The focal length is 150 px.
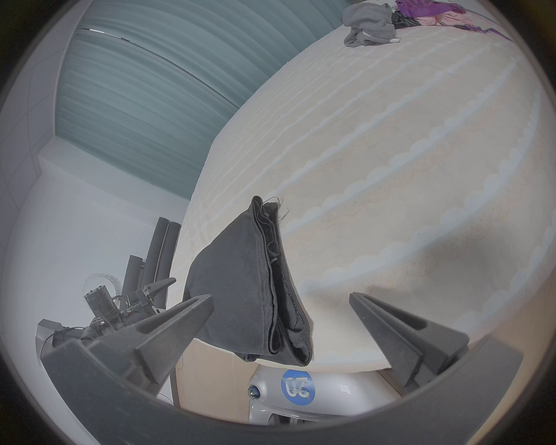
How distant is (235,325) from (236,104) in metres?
1.710

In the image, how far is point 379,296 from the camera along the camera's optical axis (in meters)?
0.098

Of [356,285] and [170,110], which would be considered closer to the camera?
[356,285]

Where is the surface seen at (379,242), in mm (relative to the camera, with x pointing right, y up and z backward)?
(88, -17, -115)

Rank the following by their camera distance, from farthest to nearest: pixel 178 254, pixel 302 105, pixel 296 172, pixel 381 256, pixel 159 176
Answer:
1. pixel 159 176
2. pixel 178 254
3. pixel 302 105
4. pixel 296 172
5. pixel 381 256

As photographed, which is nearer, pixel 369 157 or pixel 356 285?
pixel 356 285

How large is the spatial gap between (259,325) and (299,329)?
0.043 meters

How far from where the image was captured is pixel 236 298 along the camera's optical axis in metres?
0.181

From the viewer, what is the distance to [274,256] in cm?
17.9

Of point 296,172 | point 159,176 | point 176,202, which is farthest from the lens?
point 176,202

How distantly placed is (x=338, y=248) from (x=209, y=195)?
51.2cm

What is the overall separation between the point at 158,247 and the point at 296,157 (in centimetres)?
223.7

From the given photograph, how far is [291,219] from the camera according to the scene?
0.197 meters

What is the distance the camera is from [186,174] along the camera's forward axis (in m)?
1.892

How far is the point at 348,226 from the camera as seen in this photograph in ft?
0.460

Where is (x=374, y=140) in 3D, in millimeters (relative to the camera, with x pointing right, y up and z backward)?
(115, 97, -146)

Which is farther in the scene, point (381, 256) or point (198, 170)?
point (198, 170)

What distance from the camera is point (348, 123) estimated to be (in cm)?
18.3

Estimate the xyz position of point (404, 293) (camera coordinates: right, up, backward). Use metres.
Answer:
(0.096, -0.054, -0.086)

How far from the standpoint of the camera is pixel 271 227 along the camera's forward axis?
0.657 ft

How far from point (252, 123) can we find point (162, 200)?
84.75 inches

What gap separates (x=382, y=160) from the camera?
13.3 cm

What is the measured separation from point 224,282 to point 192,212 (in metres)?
0.563
